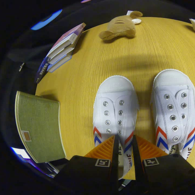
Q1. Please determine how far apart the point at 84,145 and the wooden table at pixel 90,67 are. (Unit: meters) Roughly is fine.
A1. 0.26 meters

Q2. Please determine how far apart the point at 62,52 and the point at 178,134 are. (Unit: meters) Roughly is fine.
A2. 0.46 meters

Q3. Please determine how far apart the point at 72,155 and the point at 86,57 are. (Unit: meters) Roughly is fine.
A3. 0.41 meters

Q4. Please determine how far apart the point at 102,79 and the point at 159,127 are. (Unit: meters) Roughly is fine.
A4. 0.18 meters

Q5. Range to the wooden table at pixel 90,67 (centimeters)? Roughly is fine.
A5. 26 centimeters

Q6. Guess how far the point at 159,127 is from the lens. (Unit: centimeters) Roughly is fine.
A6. 10 centimeters

